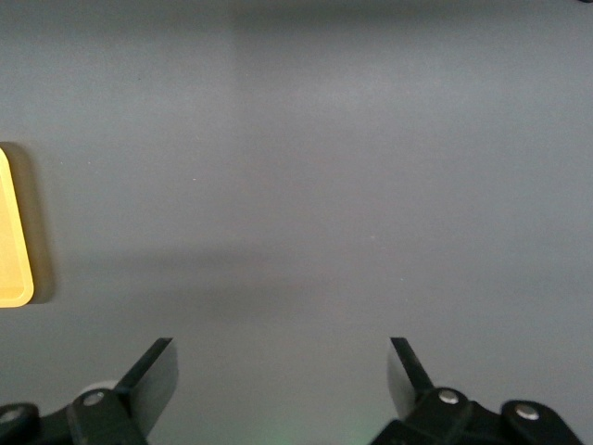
The camera is separated from the tray at (11,241) by 22.6 inches.
The camera is separated from pixel (1,189) by 21.9 inches.
Measured from the camera, pixel (139,73) is 20.5 inches away.
Measured from the camera, pixel (107,212) is 22.2 inches away.
